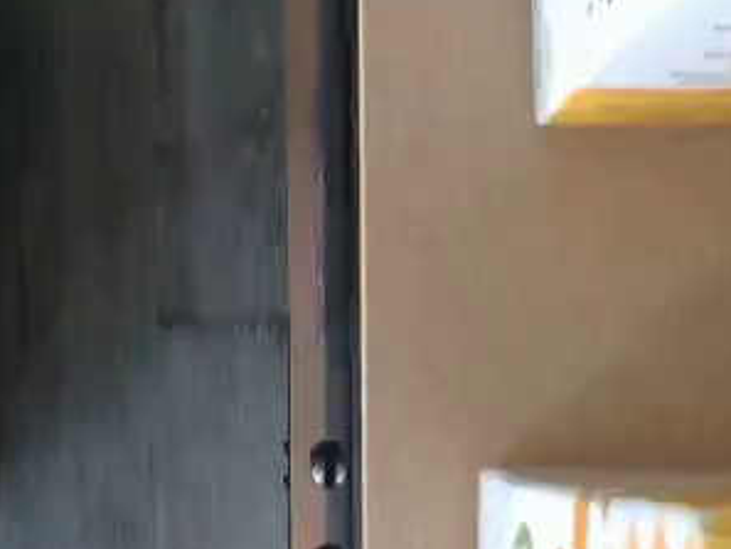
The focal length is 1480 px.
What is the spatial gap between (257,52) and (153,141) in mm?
92

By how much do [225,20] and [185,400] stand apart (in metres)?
0.26

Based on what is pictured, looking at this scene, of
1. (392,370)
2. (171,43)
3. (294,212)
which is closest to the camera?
(392,370)

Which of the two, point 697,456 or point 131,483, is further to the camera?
point 131,483

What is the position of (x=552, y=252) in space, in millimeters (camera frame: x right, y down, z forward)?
(31, -4, 247)

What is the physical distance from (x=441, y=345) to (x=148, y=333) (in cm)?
75.3

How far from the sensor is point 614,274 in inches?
9.72

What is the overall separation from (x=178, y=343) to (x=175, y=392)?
0.107 feet

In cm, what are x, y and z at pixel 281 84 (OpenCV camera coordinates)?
(-5.6, -12.8, 100.6)

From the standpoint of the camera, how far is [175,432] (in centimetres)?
97.4

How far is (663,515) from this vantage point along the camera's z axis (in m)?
0.12

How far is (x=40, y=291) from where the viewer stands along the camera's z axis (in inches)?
38.53

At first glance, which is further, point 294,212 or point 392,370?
point 294,212

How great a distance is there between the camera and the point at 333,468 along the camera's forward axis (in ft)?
0.95

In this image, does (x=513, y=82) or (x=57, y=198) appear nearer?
(x=513, y=82)

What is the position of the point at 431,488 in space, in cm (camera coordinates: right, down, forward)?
(1.1, 3.5, 24.2)

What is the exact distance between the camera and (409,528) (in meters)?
0.24

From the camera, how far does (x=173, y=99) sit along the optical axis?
1.00 meters

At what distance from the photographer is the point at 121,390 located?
0.97 m

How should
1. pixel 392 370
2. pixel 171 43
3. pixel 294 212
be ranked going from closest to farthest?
pixel 392 370 → pixel 294 212 → pixel 171 43

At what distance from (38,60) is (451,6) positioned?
786 millimetres

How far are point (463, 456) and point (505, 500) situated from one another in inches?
1.41

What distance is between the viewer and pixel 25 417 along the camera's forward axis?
3.178 feet
